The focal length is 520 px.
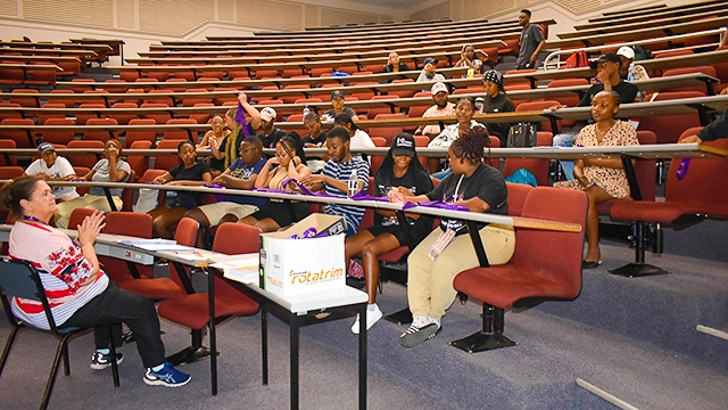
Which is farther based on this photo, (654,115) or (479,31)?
(479,31)

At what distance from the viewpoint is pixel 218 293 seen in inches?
114

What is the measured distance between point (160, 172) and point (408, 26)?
10887 millimetres

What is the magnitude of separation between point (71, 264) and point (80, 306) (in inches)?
8.7

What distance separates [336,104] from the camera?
577 centimetres

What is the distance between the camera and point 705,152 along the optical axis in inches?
91.7

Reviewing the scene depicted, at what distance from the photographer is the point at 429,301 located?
2598 millimetres

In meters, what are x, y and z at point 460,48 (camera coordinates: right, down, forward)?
(1.76, -2.86, 9.58)

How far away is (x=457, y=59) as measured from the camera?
9008 mm

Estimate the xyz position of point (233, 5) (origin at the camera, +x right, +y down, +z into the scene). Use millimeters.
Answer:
(-3837, -5881, 15414)

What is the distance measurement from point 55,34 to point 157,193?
36.3 feet

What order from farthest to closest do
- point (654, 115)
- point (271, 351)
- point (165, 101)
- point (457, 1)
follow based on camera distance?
point (457, 1), point (165, 101), point (654, 115), point (271, 351)

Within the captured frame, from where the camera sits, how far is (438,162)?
4453 millimetres

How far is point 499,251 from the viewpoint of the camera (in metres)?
2.62

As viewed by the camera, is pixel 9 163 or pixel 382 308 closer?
pixel 382 308

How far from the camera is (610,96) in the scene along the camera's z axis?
319cm

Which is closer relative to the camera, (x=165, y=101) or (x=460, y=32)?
(x=165, y=101)

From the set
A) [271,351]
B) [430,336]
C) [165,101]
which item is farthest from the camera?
[165,101]

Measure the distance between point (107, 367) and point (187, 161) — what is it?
2.33 meters

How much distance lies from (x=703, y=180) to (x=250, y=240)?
2.51m

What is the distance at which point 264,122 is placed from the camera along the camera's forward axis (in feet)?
16.3

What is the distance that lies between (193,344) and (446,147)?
2271mm

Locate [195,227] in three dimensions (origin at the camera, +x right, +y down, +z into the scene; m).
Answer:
(-0.96, 0.13, 2.96)
